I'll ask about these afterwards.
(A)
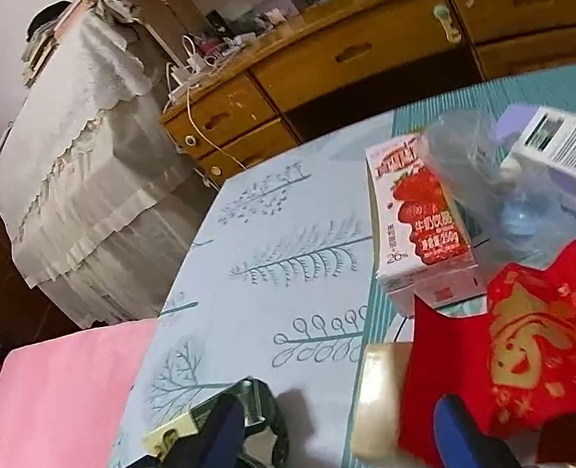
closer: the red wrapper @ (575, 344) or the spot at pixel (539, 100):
red wrapper @ (575, 344)
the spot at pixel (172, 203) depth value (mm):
1200
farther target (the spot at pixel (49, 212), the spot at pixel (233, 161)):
spot at pixel (49, 212)
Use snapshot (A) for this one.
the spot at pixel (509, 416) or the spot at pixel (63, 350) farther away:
spot at pixel (63, 350)
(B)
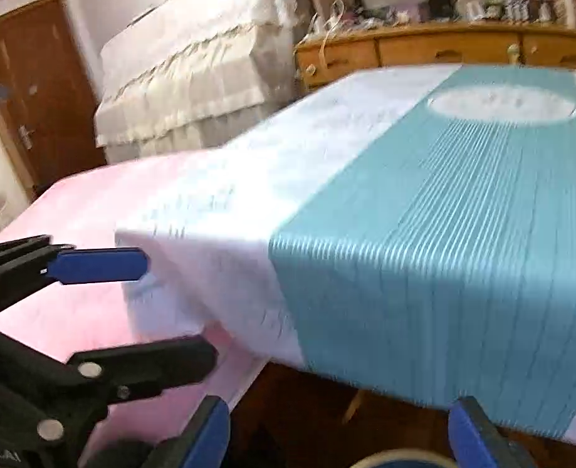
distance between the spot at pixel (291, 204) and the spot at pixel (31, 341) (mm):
541
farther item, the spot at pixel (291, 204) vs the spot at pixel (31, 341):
spot at pixel (31, 341)
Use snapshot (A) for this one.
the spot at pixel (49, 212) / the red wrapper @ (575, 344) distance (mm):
1752
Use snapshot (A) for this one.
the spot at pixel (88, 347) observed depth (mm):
795
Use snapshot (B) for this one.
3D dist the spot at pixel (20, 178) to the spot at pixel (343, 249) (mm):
3288
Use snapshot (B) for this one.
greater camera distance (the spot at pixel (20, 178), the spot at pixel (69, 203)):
spot at pixel (20, 178)
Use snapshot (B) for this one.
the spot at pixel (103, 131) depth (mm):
2279
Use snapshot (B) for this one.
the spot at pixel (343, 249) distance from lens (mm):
238
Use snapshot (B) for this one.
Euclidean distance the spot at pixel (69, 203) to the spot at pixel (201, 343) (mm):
1368
